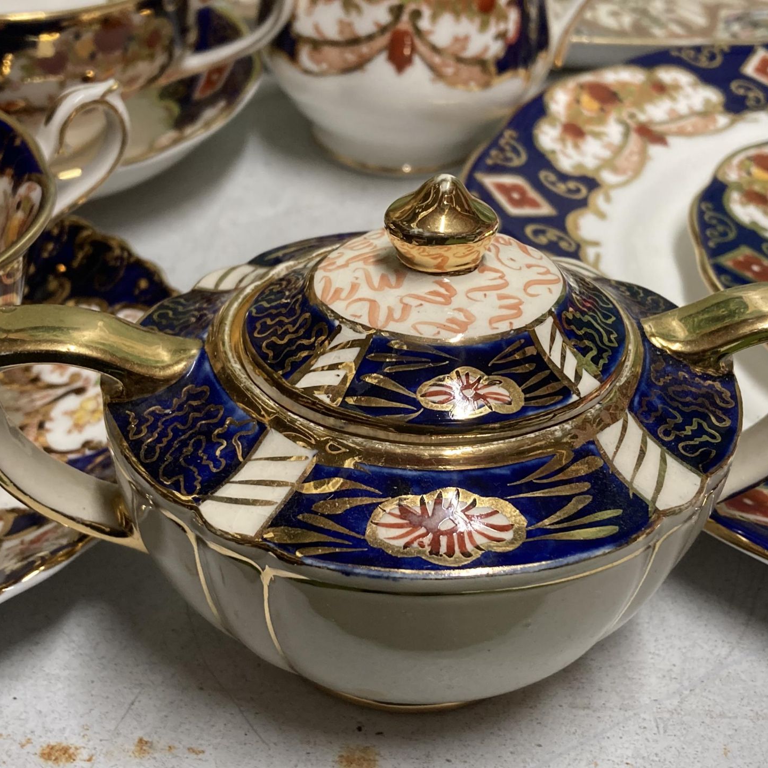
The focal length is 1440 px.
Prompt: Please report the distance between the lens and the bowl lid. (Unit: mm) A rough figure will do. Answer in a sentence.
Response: Relative to the camera, the bowl lid sits at a depth of 270 mm.

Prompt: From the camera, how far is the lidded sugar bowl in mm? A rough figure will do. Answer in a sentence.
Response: The z-distance from the camera to the lidded sugar bowl is 263 mm.

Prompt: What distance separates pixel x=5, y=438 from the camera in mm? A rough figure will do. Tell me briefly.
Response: Looking through the camera, pixel x=5, y=438 is about 287 mm away.

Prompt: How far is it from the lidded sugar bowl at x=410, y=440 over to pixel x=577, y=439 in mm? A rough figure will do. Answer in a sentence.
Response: In the real scene, the lidded sugar bowl at x=410, y=440 and pixel x=577, y=439 are separated by 32 mm, point to point.

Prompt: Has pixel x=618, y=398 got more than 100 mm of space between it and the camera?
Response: yes

